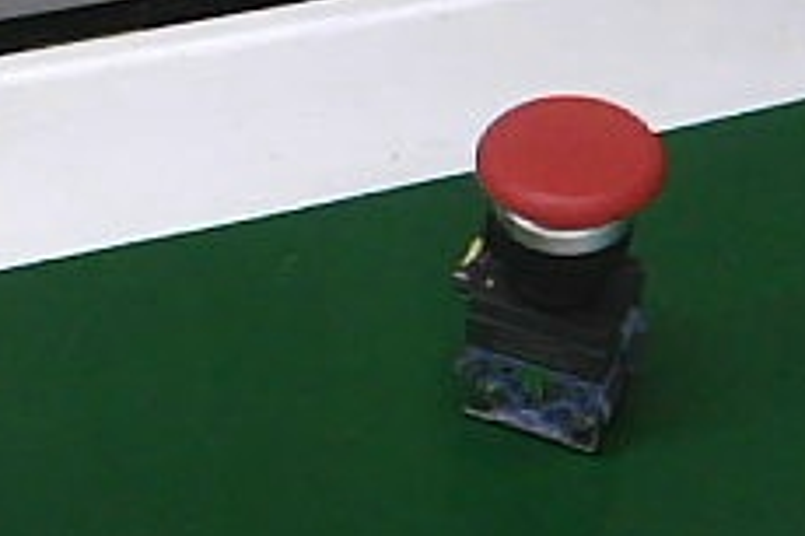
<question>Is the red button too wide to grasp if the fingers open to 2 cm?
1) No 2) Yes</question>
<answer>2)</answer>
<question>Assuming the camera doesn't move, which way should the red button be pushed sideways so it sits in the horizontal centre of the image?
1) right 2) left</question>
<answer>2)</answer>
